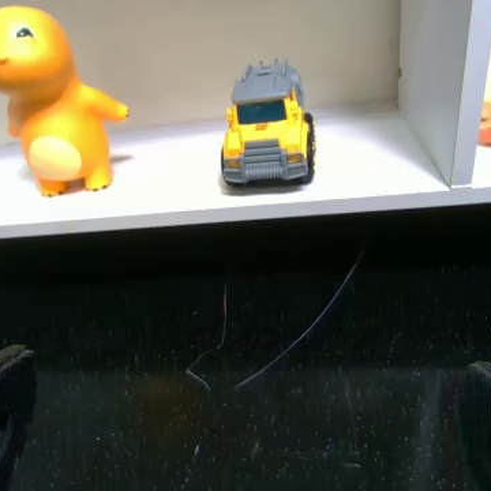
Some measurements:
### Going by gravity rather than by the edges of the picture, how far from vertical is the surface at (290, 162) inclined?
approximately 2°

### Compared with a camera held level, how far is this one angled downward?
approximately 34°

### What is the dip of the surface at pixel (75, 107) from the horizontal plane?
approximately 83°

